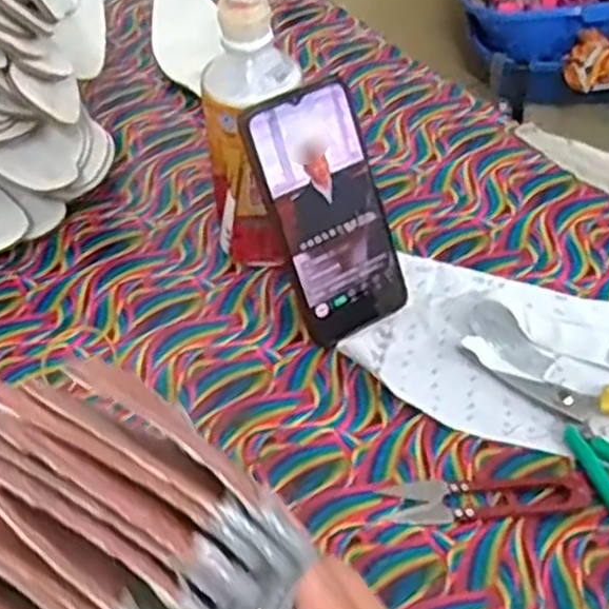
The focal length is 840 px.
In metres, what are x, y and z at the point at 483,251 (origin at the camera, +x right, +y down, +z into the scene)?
(0.131, -0.039, 0.615)

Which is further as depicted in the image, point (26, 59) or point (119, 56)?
point (119, 56)

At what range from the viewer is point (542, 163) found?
0.679m

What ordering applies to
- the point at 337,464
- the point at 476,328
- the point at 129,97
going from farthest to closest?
1. the point at 129,97
2. the point at 476,328
3. the point at 337,464

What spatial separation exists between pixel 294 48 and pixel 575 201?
12.35 inches

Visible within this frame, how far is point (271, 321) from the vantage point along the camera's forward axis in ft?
1.914

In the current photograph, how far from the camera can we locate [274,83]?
51.4cm

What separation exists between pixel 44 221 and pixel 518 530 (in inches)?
15.63

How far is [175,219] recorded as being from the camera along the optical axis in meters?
0.654

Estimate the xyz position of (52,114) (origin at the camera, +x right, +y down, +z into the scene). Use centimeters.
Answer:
(-16.4, -12.4, 54.1)

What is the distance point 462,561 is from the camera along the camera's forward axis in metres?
0.462

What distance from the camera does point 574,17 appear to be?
169.0cm

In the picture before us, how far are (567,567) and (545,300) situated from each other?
7.58 inches

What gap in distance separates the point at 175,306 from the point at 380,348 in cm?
14.8

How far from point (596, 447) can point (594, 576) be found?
80mm

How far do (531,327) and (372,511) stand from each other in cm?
17.6

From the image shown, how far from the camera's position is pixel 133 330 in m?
0.575

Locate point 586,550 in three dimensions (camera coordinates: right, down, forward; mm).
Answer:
(155, 135, 465)

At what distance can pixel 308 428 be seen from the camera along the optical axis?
52.0 cm

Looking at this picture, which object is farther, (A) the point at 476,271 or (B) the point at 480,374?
(A) the point at 476,271

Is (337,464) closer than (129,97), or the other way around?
(337,464)

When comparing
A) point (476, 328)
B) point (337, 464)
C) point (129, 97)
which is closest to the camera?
point (337, 464)

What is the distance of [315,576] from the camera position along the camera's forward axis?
12.76 inches
